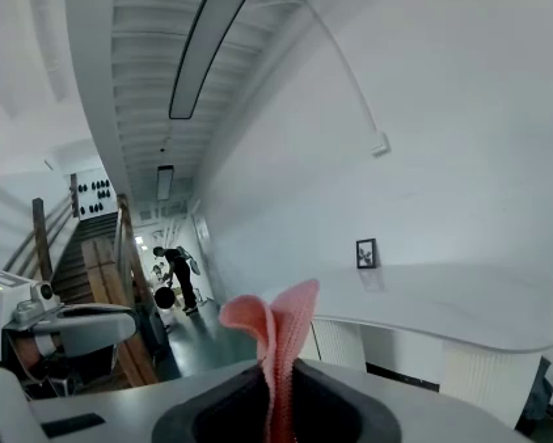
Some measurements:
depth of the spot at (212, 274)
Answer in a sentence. As far as I can tell, the spot at (212, 274) is 3.64 m from the camera.
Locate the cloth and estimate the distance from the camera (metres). (275, 358), 0.08 m
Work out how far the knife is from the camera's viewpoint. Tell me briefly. The camera can't see the knife from here.
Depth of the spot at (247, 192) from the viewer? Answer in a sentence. The camera sees the spot at (247, 192) at a depth of 1.96 m.
